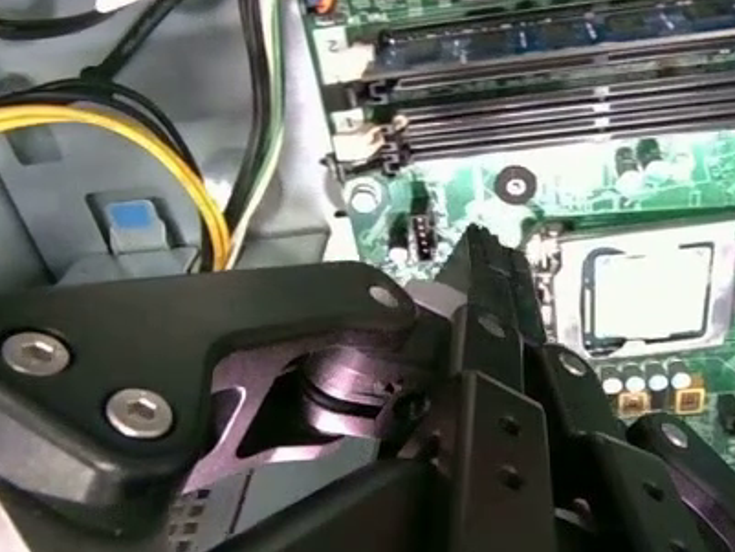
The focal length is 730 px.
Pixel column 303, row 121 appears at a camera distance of 21.3 centimeters.
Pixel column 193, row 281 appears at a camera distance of 9.7 centimeters.
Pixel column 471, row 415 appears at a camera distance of 9.0 centimeters.
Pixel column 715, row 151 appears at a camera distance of 19.3 centimeters.
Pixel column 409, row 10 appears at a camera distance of 18.4 centimeters.
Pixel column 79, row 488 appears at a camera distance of 6.8 centimeters.
